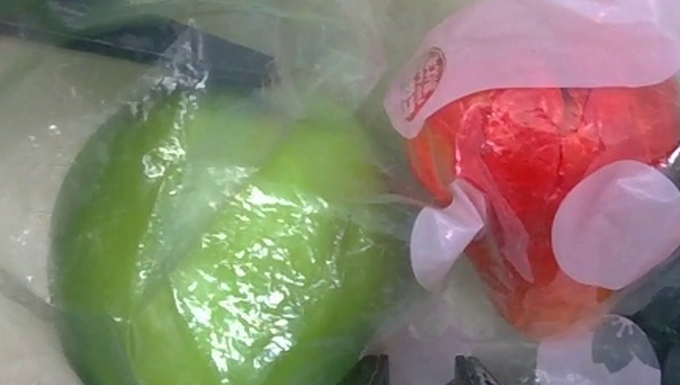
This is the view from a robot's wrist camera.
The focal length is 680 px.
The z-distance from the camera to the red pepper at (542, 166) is 11.8cm.
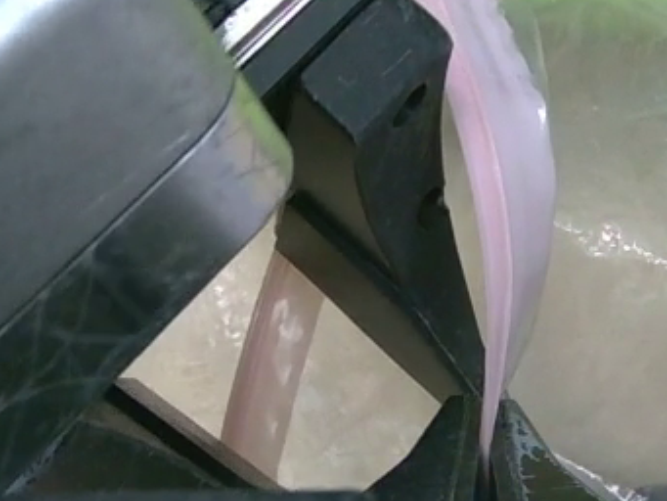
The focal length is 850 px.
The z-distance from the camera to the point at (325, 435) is 30.6cm.
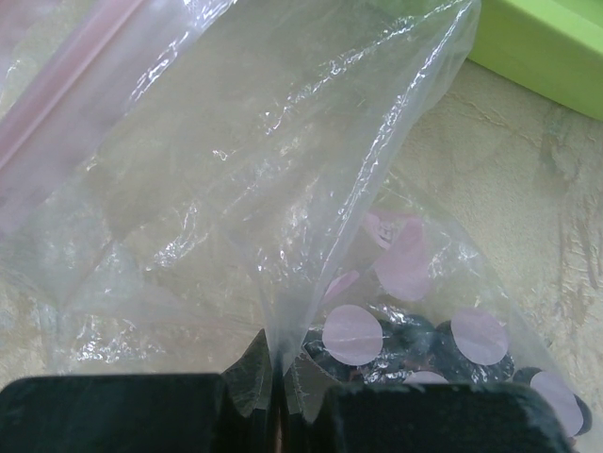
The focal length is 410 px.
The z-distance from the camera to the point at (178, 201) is 19.7cm.
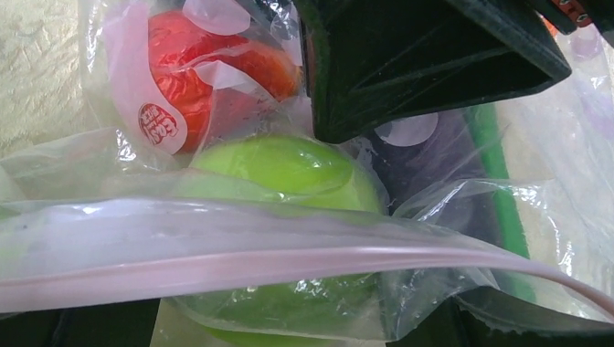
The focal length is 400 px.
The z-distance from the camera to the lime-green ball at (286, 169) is 11.7cm.
